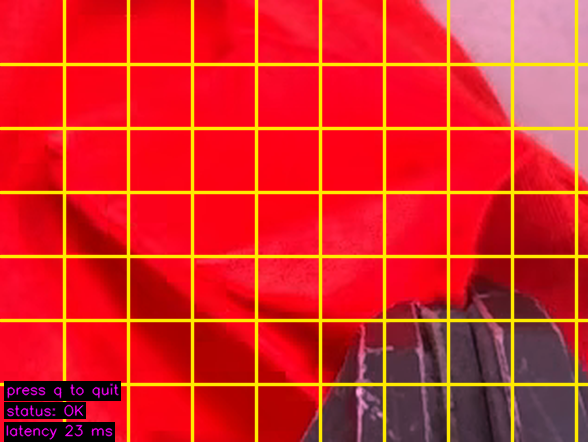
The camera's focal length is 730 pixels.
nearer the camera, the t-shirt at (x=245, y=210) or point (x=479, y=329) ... point (x=479, y=329)
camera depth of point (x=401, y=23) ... 14.3 cm
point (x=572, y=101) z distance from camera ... 16.2 cm
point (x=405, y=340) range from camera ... 7.5 cm
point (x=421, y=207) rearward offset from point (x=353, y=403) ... 3.0 cm
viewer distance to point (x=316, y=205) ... 11.2 cm
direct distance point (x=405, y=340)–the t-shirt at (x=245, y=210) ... 4.5 cm
